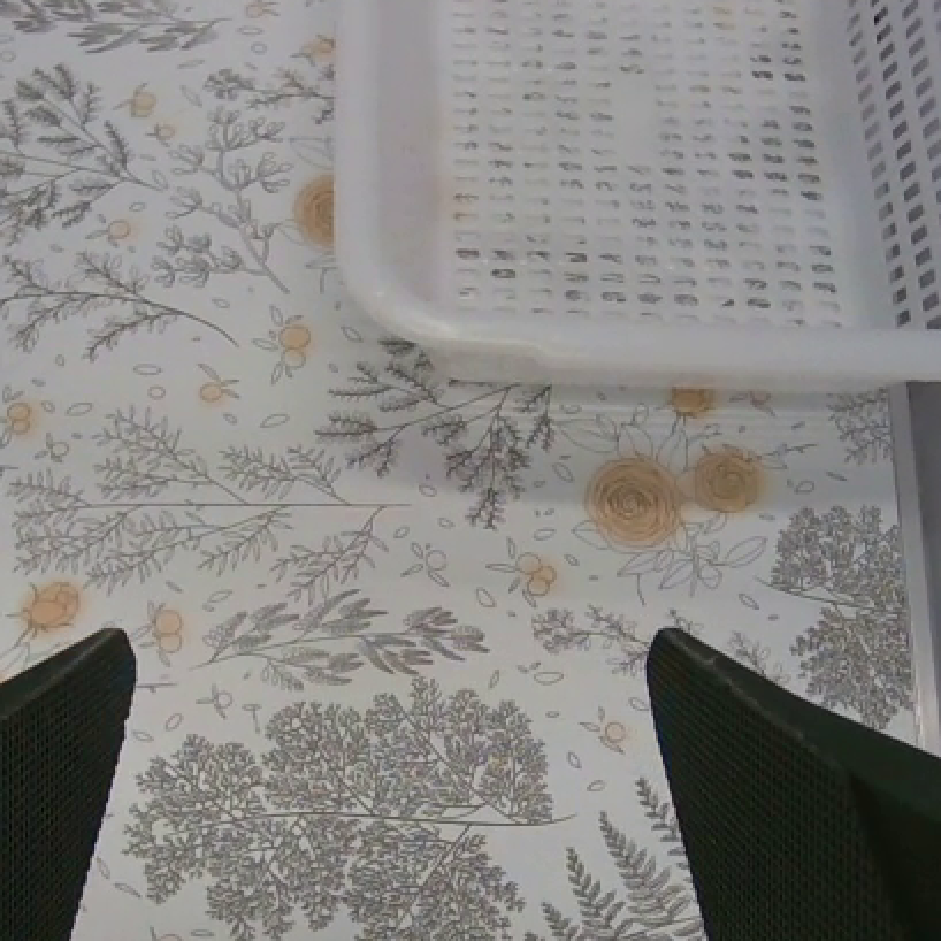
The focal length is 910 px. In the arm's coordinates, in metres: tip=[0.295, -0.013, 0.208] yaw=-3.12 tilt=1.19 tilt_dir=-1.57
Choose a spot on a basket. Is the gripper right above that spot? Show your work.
Basket: at (788, 178)
Going straight down, the gripper lands at: (372, 751)
Offset right in the picture: about 0.192 m
Offset up in the picture: about 0.259 m
Picture right, in the arm's axes = (cos(yaw), sin(yaw)) = (cos(-3.12), sin(-3.12)) = (-1.000, -0.022)
Picture up, in the arm's axes = (-sin(yaw), cos(yaw)) = (0.022, -1.000)
Move = offset right * picture right + offset up * picture up = 0.192 * (-1.000, -0.022) + 0.259 * (0.022, -1.000) = (-0.186, -0.263) m
New position = tip + move = (0.295, -0.013) + (-0.186, -0.263) = (0.109, -0.276) m
Length of the move = sqrt((-0.186)^2 + (-0.263)^2) = 0.322 m
Lined up (within 0.02 m)? 0.322 >= 0.02, so no
